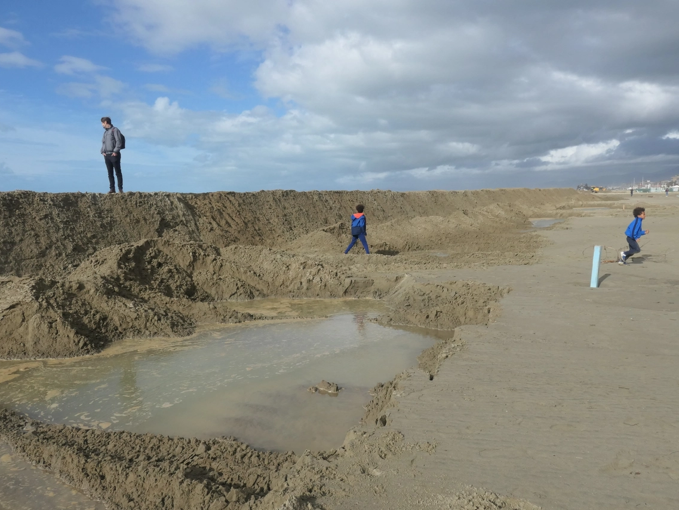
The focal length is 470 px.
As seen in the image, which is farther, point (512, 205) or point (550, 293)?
point (512, 205)

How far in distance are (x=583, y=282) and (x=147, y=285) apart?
8613 mm

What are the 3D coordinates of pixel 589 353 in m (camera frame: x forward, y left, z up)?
(5.25, -2.85, -1.12)

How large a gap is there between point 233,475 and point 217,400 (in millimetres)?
1668

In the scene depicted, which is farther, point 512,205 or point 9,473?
point 512,205

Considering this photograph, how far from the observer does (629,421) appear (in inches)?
144

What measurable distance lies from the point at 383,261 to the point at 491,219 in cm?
1601

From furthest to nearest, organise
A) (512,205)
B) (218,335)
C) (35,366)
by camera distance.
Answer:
(512,205), (218,335), (35,366)

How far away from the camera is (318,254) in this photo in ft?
48.6

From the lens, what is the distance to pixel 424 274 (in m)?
10.6

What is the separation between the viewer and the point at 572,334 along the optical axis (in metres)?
5.94

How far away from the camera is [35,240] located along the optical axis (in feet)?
38.9

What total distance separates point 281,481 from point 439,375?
2091mm

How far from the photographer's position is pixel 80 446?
4.00 meters

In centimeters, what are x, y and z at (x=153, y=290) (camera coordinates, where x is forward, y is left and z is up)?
(917, 359, -68)

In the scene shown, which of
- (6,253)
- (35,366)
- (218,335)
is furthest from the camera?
(6,253)

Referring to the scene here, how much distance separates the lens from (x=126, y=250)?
9.47m

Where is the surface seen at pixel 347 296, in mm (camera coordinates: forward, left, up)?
(10382, -177, -913)

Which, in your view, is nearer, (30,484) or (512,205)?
(30,484)

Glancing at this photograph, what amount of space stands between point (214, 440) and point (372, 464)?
1583mm

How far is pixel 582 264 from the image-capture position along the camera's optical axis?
11.7 meters

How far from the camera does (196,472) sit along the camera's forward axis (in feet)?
11.7

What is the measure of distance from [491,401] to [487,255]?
417 inches
